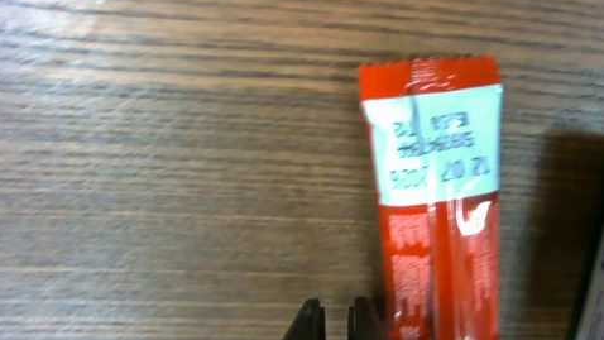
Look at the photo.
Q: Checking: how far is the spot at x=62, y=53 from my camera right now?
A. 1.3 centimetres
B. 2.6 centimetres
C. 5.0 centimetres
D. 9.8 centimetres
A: D
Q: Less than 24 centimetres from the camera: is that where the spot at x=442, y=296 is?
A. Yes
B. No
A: A
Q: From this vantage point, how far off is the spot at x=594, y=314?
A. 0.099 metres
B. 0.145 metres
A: A
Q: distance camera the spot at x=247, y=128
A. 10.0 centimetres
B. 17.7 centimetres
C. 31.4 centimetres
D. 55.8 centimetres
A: A
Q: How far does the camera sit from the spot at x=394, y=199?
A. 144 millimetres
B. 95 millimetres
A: B
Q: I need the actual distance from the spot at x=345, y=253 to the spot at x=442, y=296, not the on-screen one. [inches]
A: 1.0 inches.
